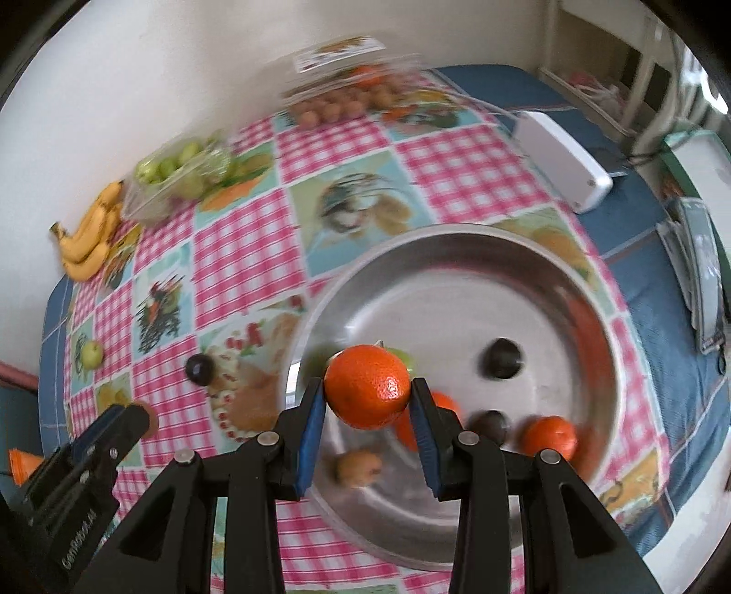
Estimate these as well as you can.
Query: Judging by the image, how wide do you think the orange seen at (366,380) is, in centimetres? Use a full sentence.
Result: A grasp on the orange seen at (366,380) requires a jaw opening of about 3 cm.
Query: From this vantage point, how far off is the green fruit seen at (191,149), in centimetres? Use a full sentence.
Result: From the lens, the green fruit seen at (191,149) is about 30 cm away.
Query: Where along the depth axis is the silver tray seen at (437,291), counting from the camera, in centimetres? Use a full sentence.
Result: The z-distance from the camera to the silver tray seen at (437,291) is 20 cm.
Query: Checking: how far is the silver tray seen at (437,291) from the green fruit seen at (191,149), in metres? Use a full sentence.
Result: Measured in 3D, the distance from the silver tray seen at (437,291) to the green fruit seen at (191,149) is 0.39 m.
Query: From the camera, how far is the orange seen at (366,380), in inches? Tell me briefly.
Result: The orange seen at (366,380) sits 4 in from the camera.
